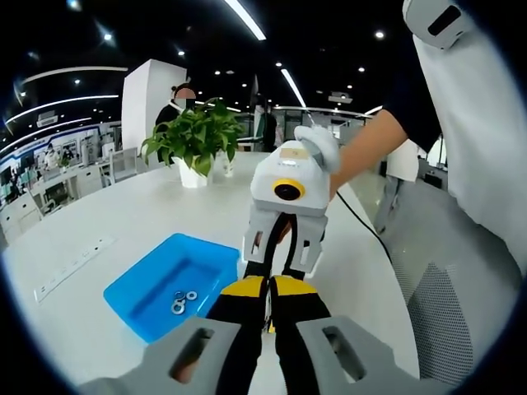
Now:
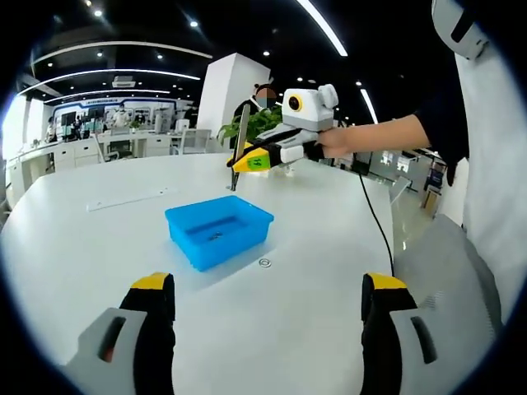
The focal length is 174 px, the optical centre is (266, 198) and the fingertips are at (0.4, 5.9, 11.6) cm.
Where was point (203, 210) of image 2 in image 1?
[146, 268]
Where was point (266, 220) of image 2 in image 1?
[232, 259]
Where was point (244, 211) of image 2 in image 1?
[197, 250]
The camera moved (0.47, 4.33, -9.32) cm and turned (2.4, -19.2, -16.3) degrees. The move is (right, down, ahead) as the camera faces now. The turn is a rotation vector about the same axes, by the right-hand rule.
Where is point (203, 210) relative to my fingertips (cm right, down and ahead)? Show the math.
In image 1: (146, 268)
Lens distortion: too large to triangulate
Depth by eye: about 32.9 cm
Right of the camera: about -12.5 cm
Down from the camera: about 2.4 cm
Offset = (right, down, depth) - fingertips = (-12.5, 2.4, 32.9) - (0.4, 5.9, 11.6) = (-12.9, -3.5, 21.3) cm
Would closing now pinch that exact spot? no
